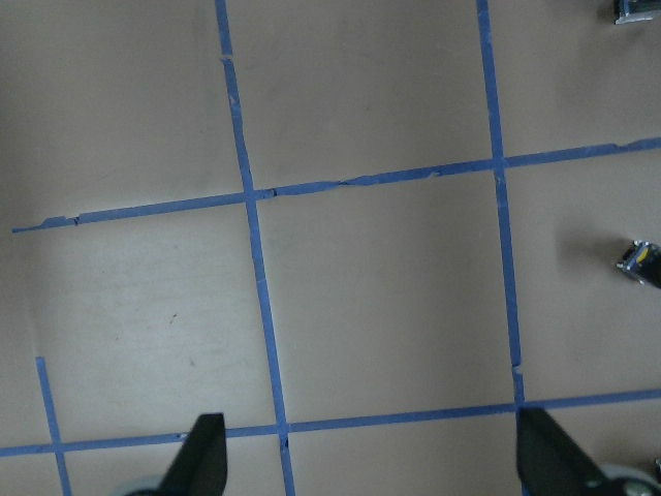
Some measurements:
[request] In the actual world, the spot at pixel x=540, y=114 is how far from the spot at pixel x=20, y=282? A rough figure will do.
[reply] 543 millimetres
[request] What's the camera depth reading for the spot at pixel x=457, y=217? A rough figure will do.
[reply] 458 millimetres
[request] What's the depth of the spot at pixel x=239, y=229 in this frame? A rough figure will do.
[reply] 475 millimetres
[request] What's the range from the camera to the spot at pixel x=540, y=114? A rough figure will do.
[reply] 441 millimetres
